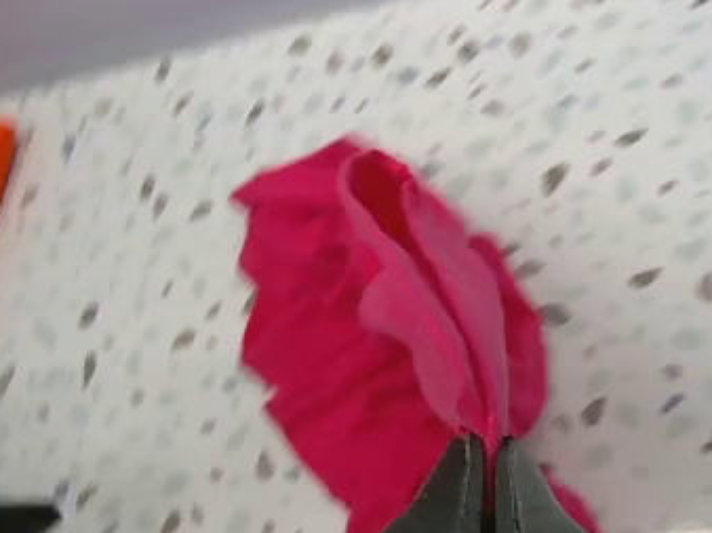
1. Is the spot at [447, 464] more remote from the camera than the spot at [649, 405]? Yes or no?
no
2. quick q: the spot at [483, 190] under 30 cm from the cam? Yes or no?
no
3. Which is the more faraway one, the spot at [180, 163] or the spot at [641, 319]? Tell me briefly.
The spot at [180, 163] is more distant.
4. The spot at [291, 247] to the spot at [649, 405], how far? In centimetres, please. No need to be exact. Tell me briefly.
Estimated: 26 cm.
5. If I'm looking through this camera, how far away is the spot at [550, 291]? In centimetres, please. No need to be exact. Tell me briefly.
Somewhere near 52 cm.
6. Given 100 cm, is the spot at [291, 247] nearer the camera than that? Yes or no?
yes
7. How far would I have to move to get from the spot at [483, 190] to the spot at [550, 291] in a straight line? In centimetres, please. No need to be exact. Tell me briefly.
I'd say 9 cm.
